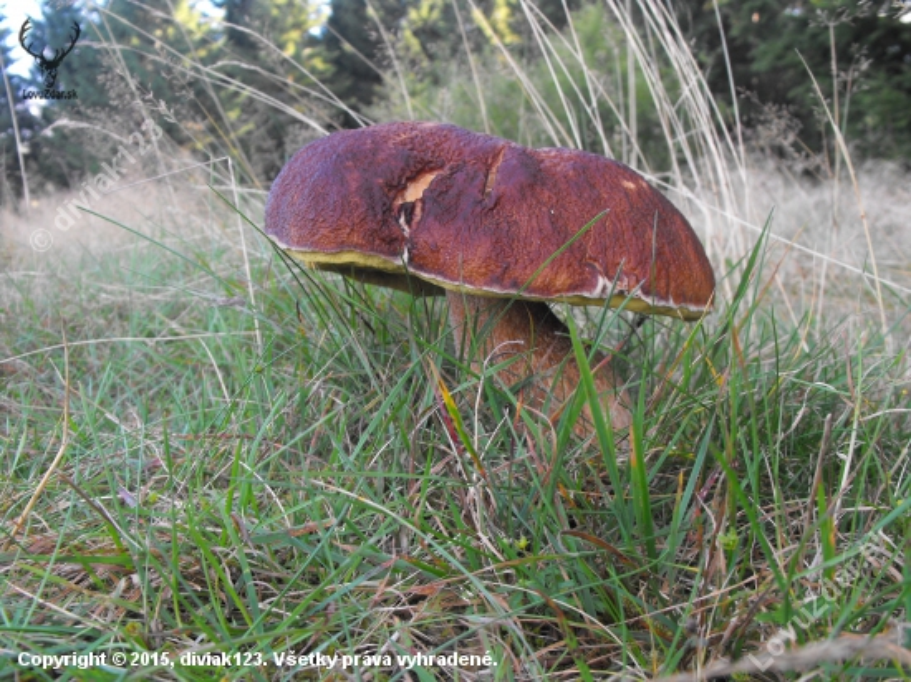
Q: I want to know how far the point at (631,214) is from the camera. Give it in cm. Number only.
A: 28.7
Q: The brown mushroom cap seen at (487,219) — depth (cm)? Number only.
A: 27.4
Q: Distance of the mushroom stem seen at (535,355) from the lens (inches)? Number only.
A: 13.5
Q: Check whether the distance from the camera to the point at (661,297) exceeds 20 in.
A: nope
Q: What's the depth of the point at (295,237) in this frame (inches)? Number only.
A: 11.1
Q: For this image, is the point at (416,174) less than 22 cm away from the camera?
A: nope
